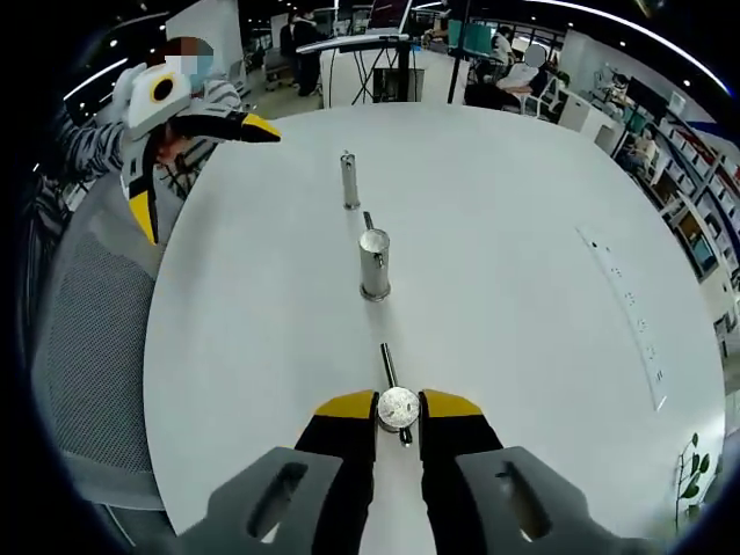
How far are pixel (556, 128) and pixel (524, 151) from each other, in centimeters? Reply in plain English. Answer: Around 39.5 centimetres, point to point.
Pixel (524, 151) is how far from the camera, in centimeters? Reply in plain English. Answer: Maybe 36.2 centimetres.
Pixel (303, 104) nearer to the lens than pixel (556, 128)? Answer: no
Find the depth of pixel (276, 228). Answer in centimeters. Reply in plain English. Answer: 25.0 centimetres from the camera.
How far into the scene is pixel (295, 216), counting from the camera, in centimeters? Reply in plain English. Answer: Roughly 26.0 centimetres.
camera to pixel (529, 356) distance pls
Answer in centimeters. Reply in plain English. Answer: About 16.9 centimetres from the camera.
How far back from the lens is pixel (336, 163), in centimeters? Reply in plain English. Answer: Pixel (336, 163) sits about 31.5 centimetres away.
